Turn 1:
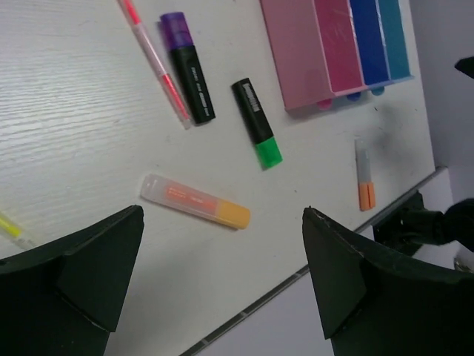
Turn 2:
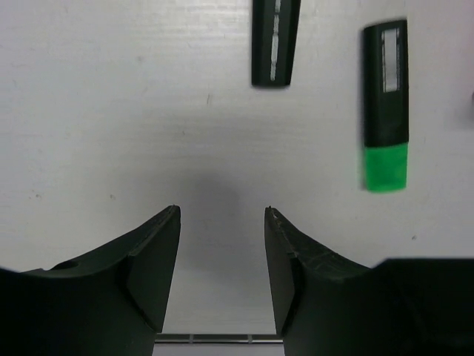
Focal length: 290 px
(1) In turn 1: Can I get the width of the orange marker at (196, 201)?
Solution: 2.4 cm
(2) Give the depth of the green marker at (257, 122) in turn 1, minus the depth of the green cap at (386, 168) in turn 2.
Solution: 14.2 cm
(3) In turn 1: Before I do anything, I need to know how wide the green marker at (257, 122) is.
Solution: 2.5 cm
